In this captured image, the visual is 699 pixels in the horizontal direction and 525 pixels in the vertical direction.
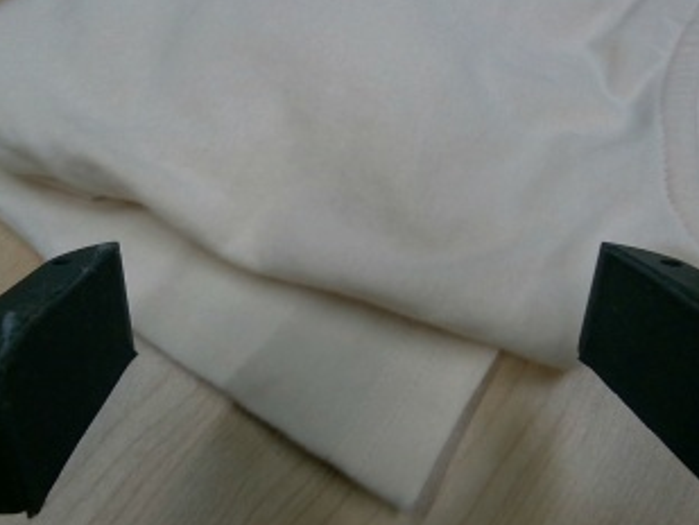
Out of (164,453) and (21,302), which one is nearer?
(21,302)

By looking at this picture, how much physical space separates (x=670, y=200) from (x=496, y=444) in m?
0.082

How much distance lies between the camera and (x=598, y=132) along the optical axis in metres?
0.148

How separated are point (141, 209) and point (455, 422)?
0.106m

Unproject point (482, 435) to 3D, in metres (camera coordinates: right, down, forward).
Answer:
(0.030, 0.039, 0.113)

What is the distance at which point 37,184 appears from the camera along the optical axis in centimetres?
14.7

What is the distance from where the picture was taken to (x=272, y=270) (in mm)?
129

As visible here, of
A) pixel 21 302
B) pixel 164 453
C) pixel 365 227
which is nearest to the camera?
pixel 21 302

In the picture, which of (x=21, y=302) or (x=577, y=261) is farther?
(x=577, y=261)

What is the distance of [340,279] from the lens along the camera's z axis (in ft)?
0.421

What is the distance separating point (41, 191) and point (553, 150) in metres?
0.156

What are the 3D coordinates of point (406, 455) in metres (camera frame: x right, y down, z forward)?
(0.012, 0.043, 0.110)

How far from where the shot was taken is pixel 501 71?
15.9cm

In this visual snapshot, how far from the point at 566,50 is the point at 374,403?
0.420 ft

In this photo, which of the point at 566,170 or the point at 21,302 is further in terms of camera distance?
the point at 566,170

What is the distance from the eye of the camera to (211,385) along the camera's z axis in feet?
0.395

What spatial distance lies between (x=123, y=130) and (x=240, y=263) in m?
0.052

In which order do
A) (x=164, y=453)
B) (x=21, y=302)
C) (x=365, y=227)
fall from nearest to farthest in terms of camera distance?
(x=21, y=302), (x=164, y=453), (x=365, y=227)

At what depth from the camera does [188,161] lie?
134 mm

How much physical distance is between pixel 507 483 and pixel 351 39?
0.125m

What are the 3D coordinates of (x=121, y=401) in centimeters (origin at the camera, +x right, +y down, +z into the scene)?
(-5.8, 3.5, 11.9)

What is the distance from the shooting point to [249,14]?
14.7cm

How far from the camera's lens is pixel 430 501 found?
0.354 feet
